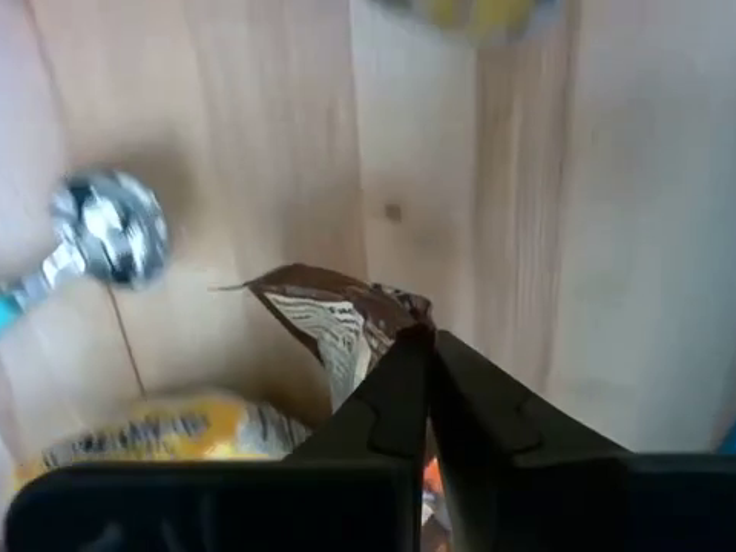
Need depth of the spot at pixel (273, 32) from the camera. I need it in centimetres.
12.9 centimeters, roughly.
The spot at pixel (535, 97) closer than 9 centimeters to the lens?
no
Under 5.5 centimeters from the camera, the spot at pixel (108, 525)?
yes
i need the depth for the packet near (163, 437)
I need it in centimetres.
16.5 centimeters.
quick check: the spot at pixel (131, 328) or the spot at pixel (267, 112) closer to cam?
The spot at pixel (267, 112) is the nearer one.
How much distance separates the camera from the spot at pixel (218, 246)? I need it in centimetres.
Roughly 16.3 centimeters from the viewpoint.
